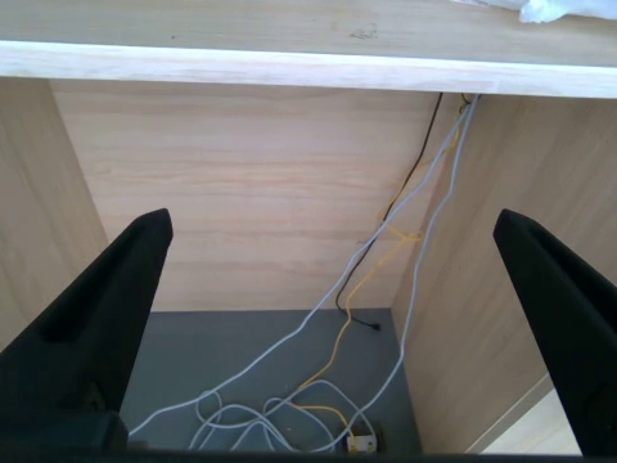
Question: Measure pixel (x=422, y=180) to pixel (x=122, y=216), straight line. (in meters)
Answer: about 0.652 m

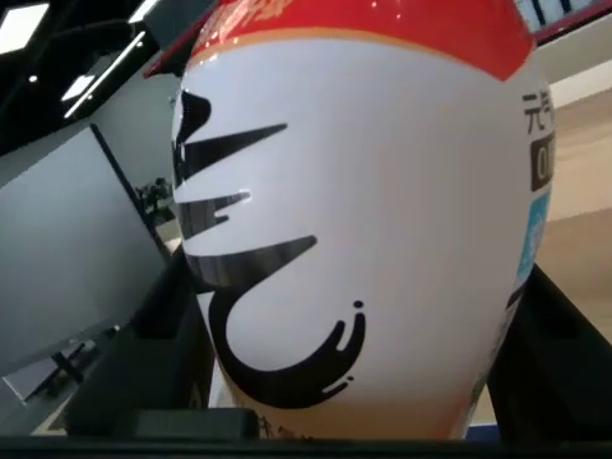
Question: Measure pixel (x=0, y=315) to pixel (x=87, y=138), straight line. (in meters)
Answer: about 0.443 m

